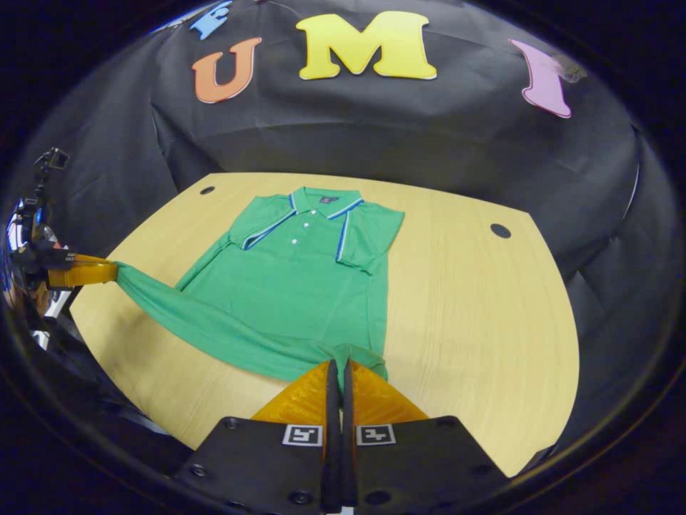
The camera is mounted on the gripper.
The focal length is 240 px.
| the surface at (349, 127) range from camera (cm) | 52.1 |
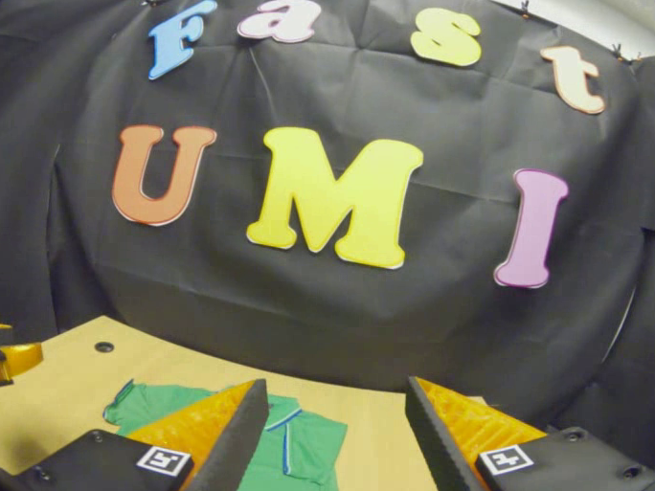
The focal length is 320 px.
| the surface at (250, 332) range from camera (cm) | 70.1 |
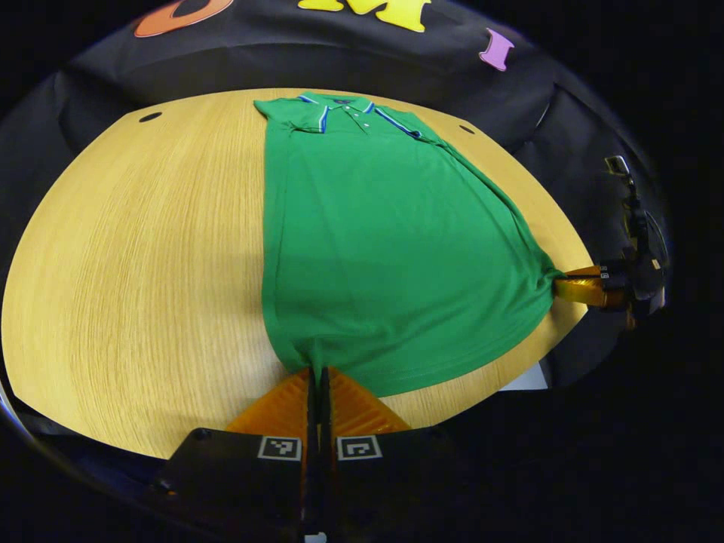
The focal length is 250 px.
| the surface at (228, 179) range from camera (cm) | 20.6 |
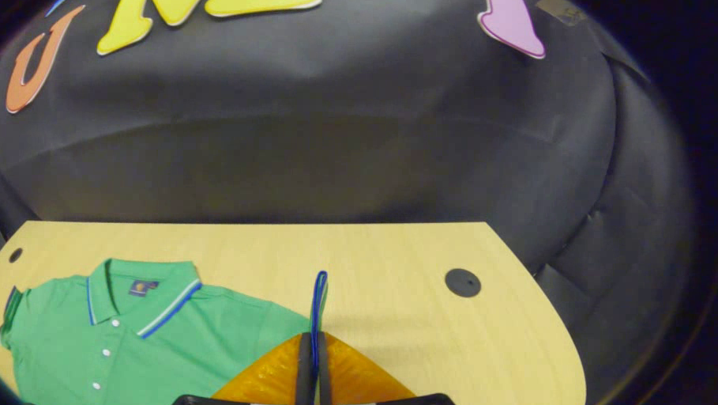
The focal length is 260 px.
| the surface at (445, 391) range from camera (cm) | 16.4 |
